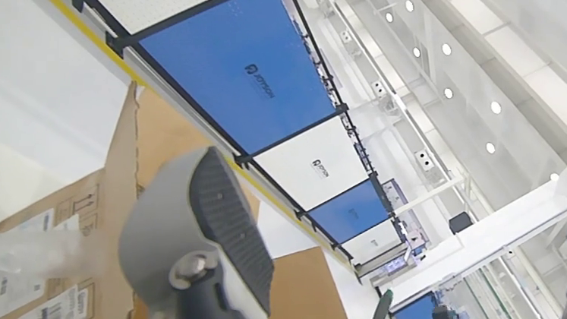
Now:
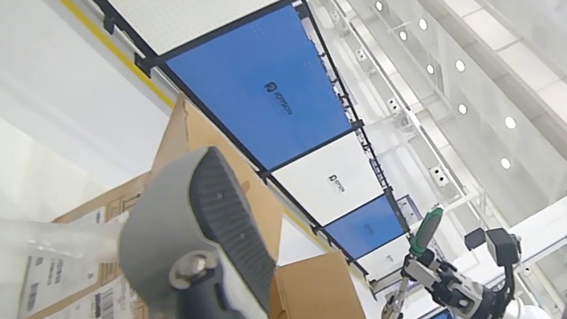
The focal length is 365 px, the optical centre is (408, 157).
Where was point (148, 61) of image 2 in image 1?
[120, 40]
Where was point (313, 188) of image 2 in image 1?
[296, 173]
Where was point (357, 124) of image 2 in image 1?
[342, 108]
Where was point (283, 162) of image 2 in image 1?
[265, 146]
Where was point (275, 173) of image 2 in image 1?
[257, 158]
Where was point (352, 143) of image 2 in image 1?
[336, 127]
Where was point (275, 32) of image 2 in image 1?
[255, 11]
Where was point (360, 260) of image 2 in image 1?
[345, 244]
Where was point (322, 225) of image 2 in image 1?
[306, 210]
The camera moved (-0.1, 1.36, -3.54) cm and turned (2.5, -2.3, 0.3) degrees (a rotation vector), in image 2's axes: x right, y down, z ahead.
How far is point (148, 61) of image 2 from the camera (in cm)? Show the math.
Match in image 1: (120, 40)
Lens distortion: too large to triangulate
Depth ≈ 231.3 cm
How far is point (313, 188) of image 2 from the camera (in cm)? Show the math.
Match in image 1: (296, 173)
Lens distortion: small
With the camera's turn undone = (296, 173) rotated by (-2.5, 2.3, -0.3) degrees = (312, 189)
Parallax in x = 312 - 313 = -1 px, too small to triangulate
Depth ≈ 414.0 cm
